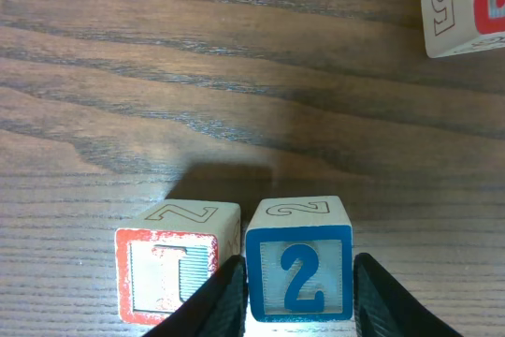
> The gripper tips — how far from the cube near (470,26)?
3.3 in.
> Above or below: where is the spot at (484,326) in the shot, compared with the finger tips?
Below.
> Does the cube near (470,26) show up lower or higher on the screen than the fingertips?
Higher.
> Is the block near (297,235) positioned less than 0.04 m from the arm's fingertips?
Yes.
